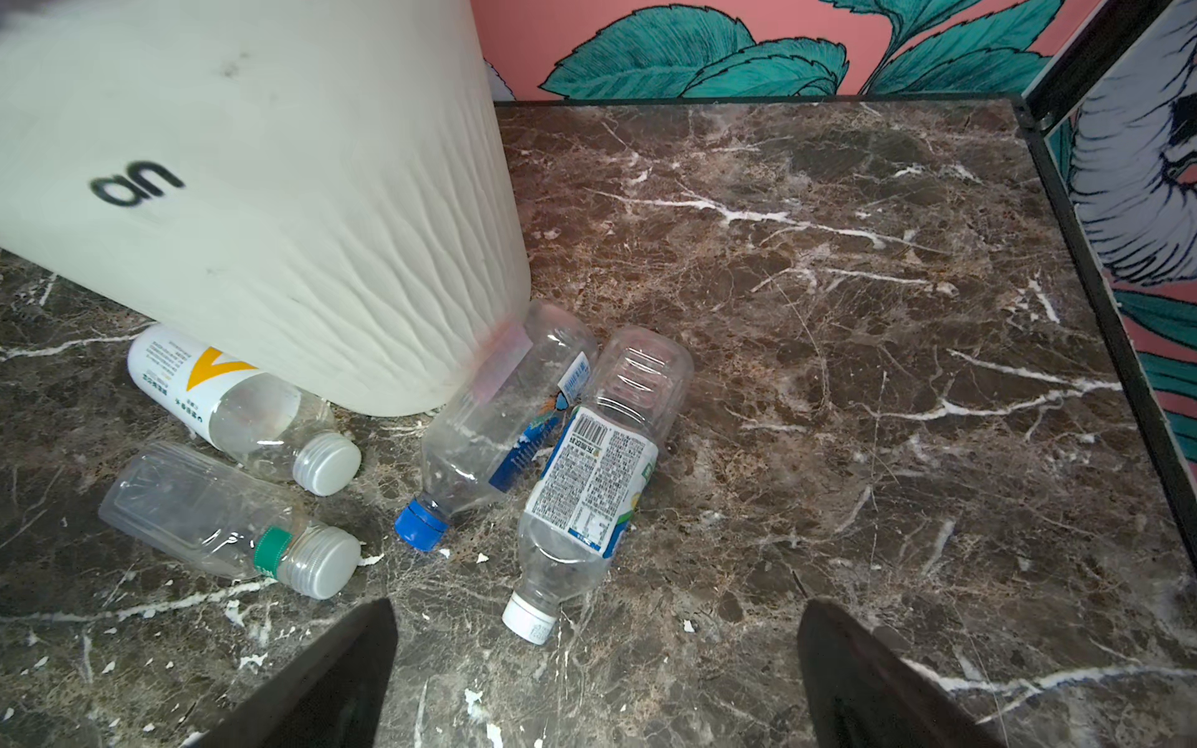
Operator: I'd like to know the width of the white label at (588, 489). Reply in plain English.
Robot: The estimated width of the white label at (588, 489) is 2.3 inches.
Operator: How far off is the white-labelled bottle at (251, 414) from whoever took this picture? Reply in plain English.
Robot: From where the picture was taken, the white-labelled bottle at (251, 414) is about 11.6 inches away.
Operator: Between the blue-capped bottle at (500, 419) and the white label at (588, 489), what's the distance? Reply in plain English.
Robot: Straight-line distance, the blue-capped bottle at (500, 419) to the white label at (588, 489): 2.9 inches.
